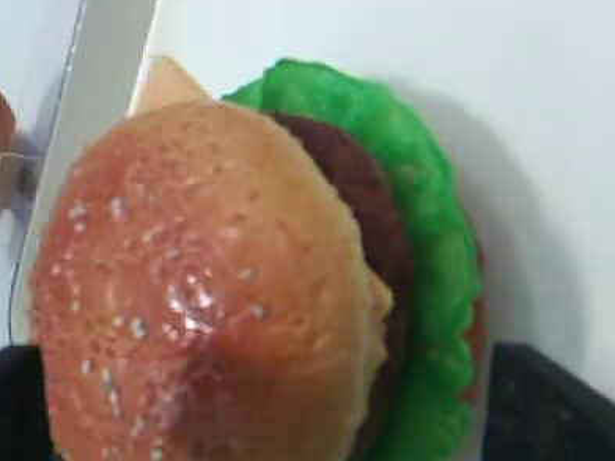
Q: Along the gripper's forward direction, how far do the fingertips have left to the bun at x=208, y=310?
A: 16 mm.
